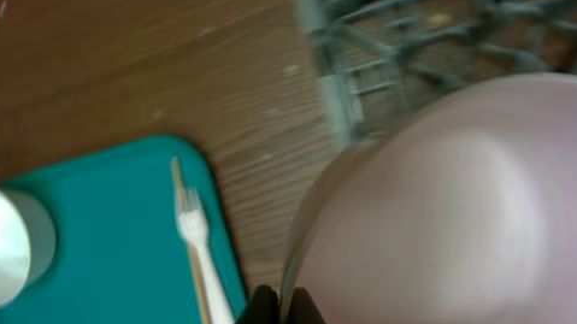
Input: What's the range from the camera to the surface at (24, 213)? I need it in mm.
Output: 358mm
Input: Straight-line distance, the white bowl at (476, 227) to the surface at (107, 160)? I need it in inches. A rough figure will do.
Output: 14in
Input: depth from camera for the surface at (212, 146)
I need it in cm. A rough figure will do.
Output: 36cm
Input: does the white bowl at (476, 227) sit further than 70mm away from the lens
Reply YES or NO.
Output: YES
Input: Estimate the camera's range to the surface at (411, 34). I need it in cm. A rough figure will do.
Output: 32cm
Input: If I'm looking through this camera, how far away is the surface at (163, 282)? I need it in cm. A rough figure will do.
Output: 38cm
